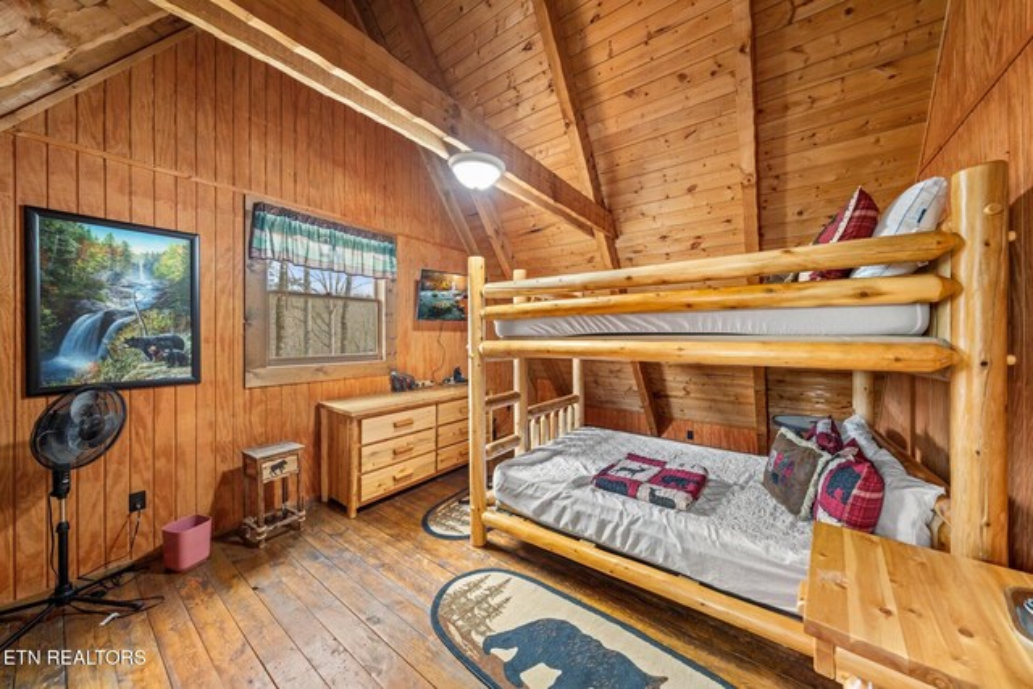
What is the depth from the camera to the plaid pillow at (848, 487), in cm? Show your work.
Opposite edges: (853, 441), (831, 522)
True span across the view ≈ 32.8 cm
Apparent span = √((853 − 831)² + (522 − 441)²) = 84 px
Focal length ≈ 380 px
Depth = focal length × true span / apparent span = 380 × 32.8 / 84 = 148.4 cm
